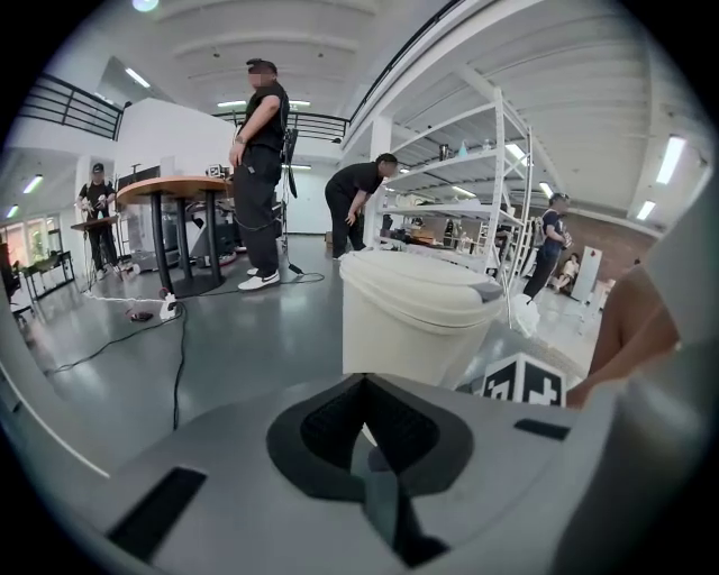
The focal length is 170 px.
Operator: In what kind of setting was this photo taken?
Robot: The photo was taken in a large, bright indoor workspace with a smooth grey floor.
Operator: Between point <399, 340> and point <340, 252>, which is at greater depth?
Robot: point <340, 252>
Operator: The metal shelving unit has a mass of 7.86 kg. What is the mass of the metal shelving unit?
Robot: The metal shelving unit has a mass of 7.86 kg.
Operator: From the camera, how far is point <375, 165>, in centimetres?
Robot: 175.8 centimetres
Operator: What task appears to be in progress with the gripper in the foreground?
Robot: Possibly handling a lidded bin
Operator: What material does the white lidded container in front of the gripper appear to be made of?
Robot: The container appears to be made of plastic.
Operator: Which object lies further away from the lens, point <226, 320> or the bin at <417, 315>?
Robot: point <226, 320>
